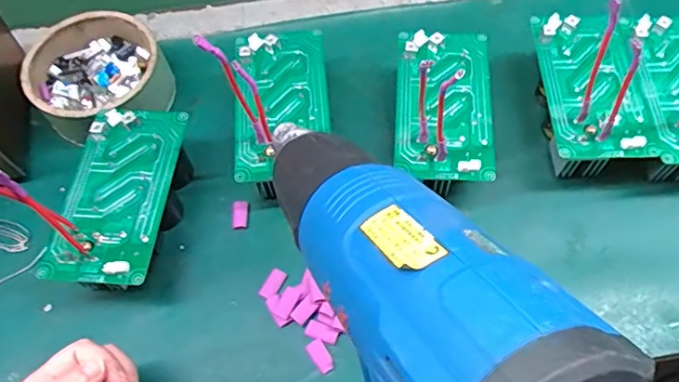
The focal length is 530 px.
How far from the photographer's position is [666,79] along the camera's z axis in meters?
0.452

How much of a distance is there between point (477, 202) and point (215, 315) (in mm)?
240

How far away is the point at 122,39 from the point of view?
544 mm

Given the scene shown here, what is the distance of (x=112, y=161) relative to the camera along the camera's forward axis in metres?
0.446

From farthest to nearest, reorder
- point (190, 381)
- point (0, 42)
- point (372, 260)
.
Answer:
1. point (0, 42)
2. point (190, 381)
3. point (372, 260)

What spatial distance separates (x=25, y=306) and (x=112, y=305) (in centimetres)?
7.2

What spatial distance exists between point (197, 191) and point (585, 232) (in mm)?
343

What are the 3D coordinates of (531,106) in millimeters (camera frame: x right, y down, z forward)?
(187, -82, 515)

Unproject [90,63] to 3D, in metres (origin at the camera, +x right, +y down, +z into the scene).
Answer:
(-0.241, -0.123, 0.526)

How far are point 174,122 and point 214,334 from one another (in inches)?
7.17

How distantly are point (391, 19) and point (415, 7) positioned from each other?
32 mm

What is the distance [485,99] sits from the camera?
45.7cm

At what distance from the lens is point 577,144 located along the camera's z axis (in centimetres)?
43.0

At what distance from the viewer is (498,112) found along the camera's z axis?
1.658 feet

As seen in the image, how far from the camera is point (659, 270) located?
43.0 centimetres

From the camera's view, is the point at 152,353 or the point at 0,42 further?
the point at 0,42

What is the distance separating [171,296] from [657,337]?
0.383 m

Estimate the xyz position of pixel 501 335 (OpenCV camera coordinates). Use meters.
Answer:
(0.047, 0.042, 0.155)

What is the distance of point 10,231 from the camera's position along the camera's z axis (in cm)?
48.1

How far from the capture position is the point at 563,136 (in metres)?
0.434

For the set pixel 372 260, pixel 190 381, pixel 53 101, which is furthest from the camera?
pixel 53 101

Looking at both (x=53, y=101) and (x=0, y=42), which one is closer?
(x=53, y=101)

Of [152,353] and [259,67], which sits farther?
[259,67]
